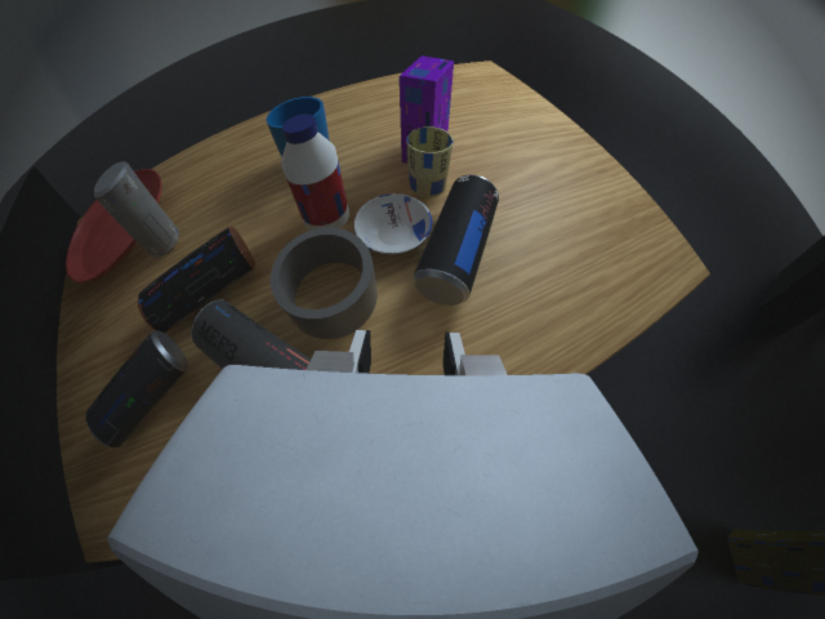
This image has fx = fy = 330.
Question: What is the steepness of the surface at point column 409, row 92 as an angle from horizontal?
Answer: 90°.

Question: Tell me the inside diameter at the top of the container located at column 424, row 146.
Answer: 0.05 m.

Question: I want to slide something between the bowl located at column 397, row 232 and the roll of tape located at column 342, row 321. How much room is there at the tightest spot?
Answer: 0.01 m.

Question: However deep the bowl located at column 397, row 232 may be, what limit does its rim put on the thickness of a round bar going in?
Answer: 0.08 m.

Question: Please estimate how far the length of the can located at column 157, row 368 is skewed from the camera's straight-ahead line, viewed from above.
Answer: 43°.

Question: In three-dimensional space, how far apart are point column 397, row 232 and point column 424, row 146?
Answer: 0.11 m.

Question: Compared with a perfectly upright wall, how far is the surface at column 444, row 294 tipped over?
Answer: 0°.

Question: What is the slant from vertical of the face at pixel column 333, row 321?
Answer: 1°.

